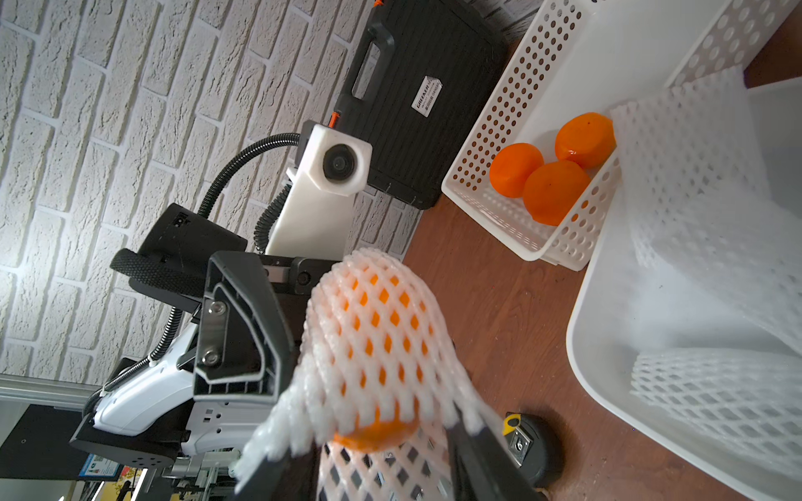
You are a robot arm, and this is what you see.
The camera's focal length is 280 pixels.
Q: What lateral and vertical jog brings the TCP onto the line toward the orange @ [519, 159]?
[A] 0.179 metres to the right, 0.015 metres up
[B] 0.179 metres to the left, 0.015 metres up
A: A
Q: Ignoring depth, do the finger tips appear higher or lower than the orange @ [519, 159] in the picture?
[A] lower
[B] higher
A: A
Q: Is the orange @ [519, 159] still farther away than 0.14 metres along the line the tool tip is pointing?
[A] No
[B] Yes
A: B
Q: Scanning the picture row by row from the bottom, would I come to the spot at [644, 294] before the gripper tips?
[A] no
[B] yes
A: A
